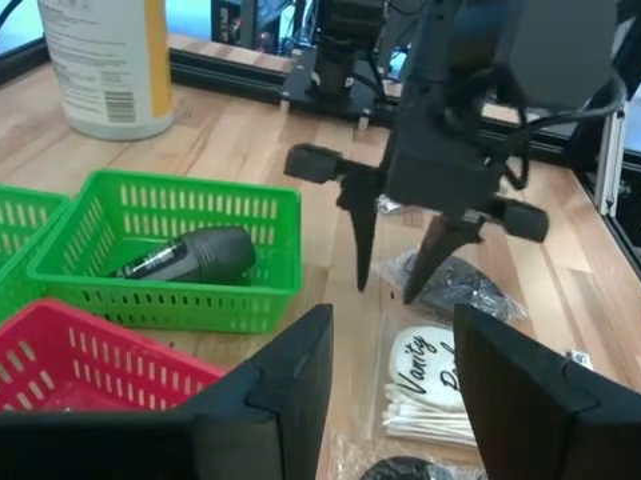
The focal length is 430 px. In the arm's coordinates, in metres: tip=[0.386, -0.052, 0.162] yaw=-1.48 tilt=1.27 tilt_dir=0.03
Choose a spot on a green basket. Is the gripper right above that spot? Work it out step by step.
Green basket: pixel (186, 215)
Spot straight below the gripper: below the image
Gap right in the image: about -0.125 m
Gap up in the image: about 0.210 m
Image right, in the arm's axes = (cos(yaw), sin(yaw)) = (cos(-1.48), sin(-1.48)) = (0.091, -0.996)
Image up, in the arm's axes = (-sin(yaw), cos(yaw)) = (0.996, 0.091)
Move = gap right * image right + gap up * image up = -0.125 * (0.091, -0.996) + 0.210 * (0.996, 0.091) = (0.198, 0.144) m
Target = tip + move = (0.386, -0.052) + (0.198, 0.144) = (0.584, 0.092) m
Length of the move = sqrt(0.198^2 + 0.144^2) = 0.245 m
Lined up (within 0.02 m)? 0.245 >= 0.02, so no
